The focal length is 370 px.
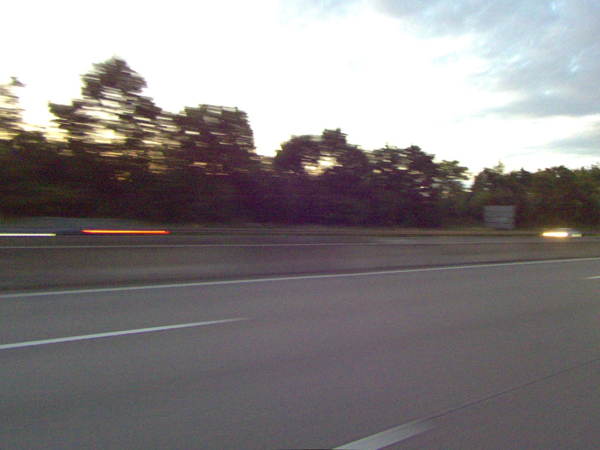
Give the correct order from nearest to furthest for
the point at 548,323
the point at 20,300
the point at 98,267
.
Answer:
the point at 548,323, the point at 20,300, the point at 98,267

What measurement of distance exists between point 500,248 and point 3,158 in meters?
39.6

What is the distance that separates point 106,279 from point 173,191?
27.9m

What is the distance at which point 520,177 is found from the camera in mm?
62839

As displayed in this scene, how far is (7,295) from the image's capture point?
23.7ft

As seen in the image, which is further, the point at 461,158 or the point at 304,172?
the point at 461,158

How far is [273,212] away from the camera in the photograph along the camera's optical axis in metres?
38.3

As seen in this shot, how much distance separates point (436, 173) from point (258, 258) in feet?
140

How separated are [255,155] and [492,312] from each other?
3786cm

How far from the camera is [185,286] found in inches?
336

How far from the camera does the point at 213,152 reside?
35.6 meters

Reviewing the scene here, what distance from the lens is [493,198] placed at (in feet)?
190

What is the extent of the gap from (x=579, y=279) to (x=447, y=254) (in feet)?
14.7

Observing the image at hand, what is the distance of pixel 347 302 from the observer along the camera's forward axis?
698cm

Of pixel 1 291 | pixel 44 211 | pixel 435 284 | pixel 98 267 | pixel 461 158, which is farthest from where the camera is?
pixel 461 158

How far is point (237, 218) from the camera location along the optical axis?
38504 millimetres

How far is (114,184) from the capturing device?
34.9 m

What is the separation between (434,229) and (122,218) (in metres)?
36.2

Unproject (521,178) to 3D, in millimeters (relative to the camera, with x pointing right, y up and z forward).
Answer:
(38715, 7826, 62763)

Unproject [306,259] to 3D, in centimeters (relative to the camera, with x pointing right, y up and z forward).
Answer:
(21, -99, 1112)

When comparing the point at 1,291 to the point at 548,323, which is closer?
the point at 548,323

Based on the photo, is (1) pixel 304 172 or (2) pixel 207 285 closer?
(2) pixel 207 285

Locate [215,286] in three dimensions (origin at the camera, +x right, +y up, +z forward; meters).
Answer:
(-1.93, -1.36, 8.61)
